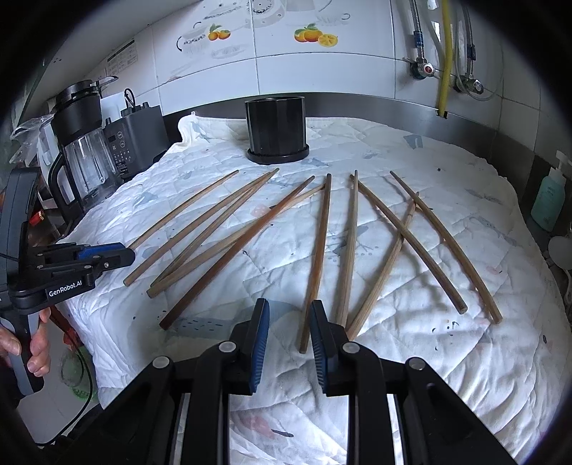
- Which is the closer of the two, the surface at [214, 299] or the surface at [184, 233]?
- The surface at [214, 299]
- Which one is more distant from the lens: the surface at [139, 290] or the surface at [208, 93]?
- The surface at [208, 93]
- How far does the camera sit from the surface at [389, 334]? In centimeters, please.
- 12.0 cm
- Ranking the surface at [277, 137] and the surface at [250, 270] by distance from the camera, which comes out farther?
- The surface at [277, 137]
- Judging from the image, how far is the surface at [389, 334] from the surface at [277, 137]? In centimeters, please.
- 32.0 cm
